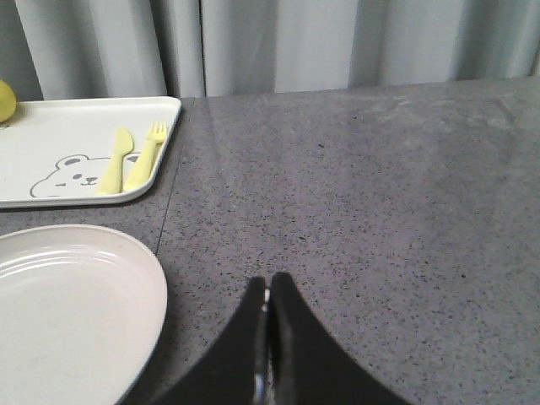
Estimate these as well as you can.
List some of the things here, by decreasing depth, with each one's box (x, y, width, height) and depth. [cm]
- white tray: [0, 97, 181, 111]; 50.4 cm
- yellow fork: [123, 122, 44, 70]; 44.4 cm
- yellow knife: [97, 127, 37, 68]; 43.4 cm
- white plate: [0, 225, 167, 180]; 30.3 cm

